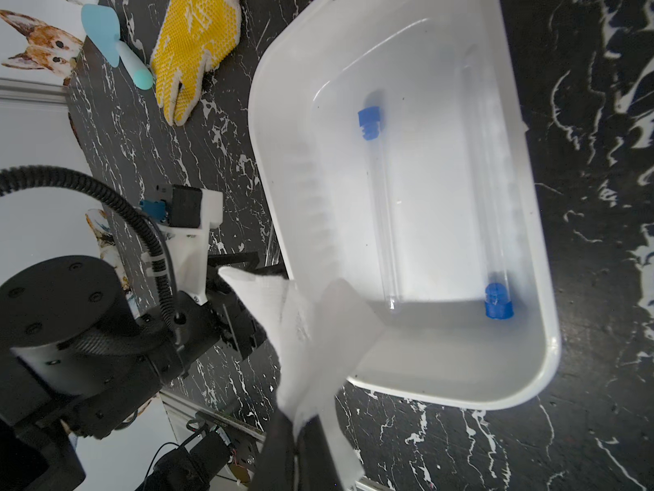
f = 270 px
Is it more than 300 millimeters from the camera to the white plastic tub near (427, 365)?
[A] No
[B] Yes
A
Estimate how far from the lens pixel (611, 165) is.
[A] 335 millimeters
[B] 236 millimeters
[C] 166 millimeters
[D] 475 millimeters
C
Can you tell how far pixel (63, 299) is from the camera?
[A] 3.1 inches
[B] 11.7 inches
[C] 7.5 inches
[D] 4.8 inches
D
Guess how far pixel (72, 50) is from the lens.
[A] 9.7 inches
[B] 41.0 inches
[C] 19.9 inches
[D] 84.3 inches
C
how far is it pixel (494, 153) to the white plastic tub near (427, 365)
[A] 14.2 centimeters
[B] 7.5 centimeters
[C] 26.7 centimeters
A
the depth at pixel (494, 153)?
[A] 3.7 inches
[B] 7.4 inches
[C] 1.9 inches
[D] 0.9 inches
B
